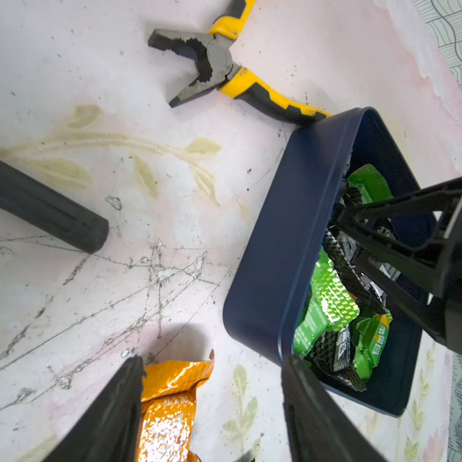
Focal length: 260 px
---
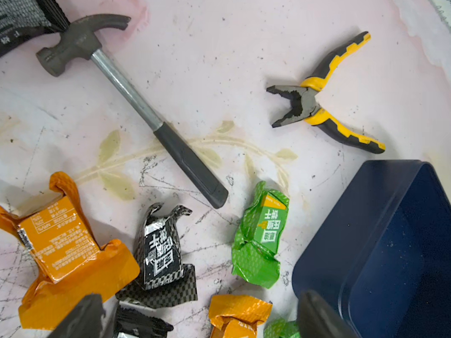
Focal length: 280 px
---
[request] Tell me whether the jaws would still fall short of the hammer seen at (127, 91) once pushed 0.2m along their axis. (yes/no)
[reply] No
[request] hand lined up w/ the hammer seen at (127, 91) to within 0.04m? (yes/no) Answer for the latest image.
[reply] No
